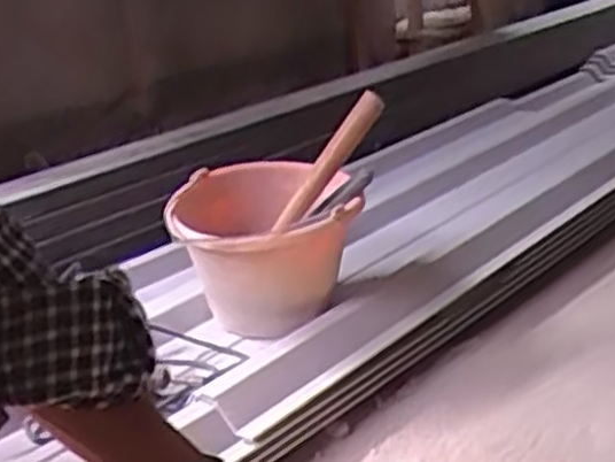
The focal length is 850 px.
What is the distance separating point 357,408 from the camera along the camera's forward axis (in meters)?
1.00

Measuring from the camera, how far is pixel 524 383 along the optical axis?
1027mm

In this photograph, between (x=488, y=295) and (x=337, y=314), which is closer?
(x=337, y=314)

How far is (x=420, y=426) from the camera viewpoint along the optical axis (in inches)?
38.17

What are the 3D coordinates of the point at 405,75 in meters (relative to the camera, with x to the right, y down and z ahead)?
(0.327, -0.519, 2.869)

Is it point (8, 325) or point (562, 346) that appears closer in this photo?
point (8, 325)

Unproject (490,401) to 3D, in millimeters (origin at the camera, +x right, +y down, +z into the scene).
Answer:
(213, 198, 1003)

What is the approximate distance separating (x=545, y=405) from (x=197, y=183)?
52.7 centimetres

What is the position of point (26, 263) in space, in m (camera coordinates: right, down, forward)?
(-0.133, 0.015, 0.399)

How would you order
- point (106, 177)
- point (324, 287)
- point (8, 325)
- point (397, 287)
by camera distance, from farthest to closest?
point (106, 177), point (397, 287), point (324, 287), point (8, 325)

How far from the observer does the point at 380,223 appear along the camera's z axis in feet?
4.78

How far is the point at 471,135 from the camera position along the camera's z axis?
188.7 centimetres

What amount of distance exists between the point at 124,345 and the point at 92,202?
4.036ft

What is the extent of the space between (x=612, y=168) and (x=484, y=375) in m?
0.61

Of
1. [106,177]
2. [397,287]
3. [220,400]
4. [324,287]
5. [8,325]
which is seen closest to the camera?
[8,325]

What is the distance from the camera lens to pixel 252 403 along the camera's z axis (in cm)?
95.8

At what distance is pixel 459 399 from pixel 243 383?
25.6cm

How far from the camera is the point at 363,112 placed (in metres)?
1.05

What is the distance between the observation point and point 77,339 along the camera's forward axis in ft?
1.27

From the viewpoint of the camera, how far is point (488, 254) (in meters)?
1.24

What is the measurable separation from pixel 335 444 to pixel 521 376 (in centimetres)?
25.1

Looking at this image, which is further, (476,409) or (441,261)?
(441,261)
